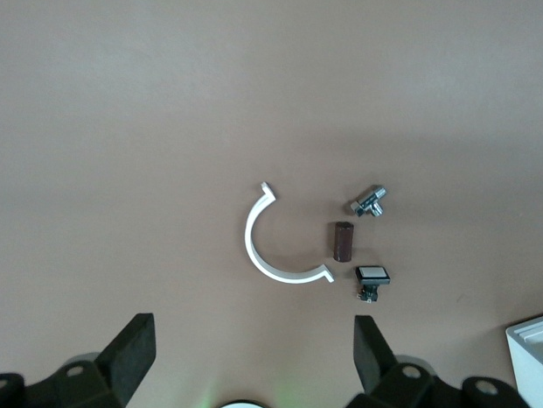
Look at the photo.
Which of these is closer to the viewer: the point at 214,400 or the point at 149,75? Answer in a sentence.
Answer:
It's the point at 149,75.
